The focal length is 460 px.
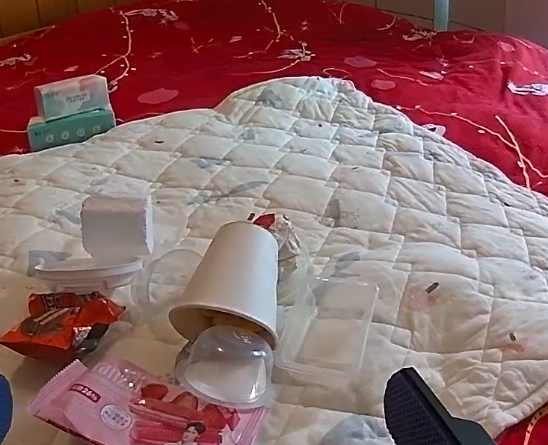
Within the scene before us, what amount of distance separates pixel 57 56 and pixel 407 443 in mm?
1542

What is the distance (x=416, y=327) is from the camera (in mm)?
342

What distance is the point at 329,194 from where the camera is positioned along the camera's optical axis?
0.543m

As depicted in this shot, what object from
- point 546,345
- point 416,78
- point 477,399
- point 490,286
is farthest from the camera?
point 416,78

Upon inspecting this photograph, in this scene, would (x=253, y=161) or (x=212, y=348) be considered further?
(x=253, y=161)

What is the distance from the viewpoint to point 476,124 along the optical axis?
0.787m

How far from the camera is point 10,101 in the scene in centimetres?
92.7

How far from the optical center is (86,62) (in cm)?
126.0

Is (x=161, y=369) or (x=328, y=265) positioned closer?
(x=161, y=369)

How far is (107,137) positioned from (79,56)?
2.643ft

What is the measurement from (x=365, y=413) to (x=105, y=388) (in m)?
0.172

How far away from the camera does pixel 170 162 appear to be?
0.626 m

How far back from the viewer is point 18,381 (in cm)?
28.7

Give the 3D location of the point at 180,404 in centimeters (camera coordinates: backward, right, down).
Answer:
(-26.3, -5.5, 11.1)

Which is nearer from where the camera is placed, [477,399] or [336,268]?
[477,399]

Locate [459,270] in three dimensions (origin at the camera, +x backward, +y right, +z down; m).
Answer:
(-0.388, 0.167, 0.040)

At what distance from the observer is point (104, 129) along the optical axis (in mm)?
744

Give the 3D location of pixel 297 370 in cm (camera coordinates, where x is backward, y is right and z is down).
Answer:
(-31.6, 1.9, 10.4)

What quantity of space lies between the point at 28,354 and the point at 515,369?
0.351m

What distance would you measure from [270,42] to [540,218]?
1.106 metres

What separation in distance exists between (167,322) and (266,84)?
0.600 meters

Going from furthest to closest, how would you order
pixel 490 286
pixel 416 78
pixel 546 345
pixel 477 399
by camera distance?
pixel 416 78, pixel 490 286, pixel 546 345, pixel 477 399

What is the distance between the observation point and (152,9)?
159.6 cm
